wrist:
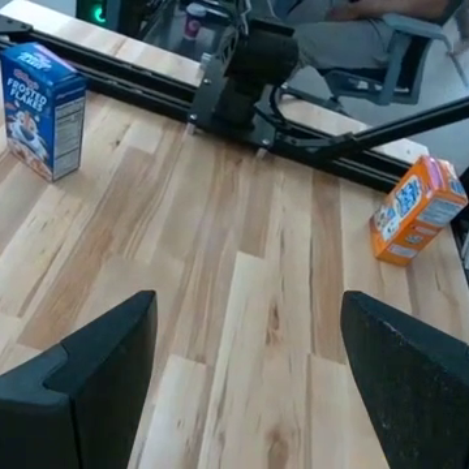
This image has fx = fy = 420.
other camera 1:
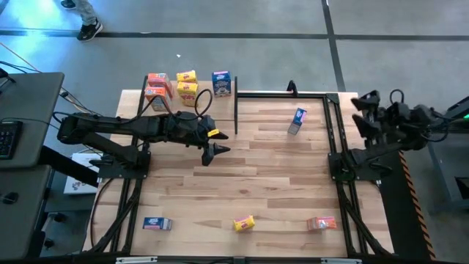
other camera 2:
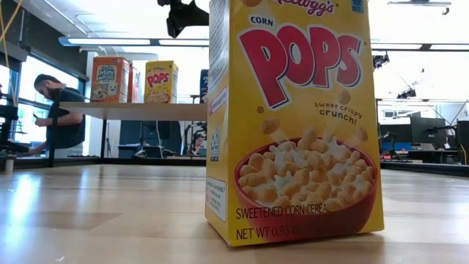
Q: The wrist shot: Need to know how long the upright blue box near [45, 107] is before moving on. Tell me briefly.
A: 13.6 centimetres, roughly.
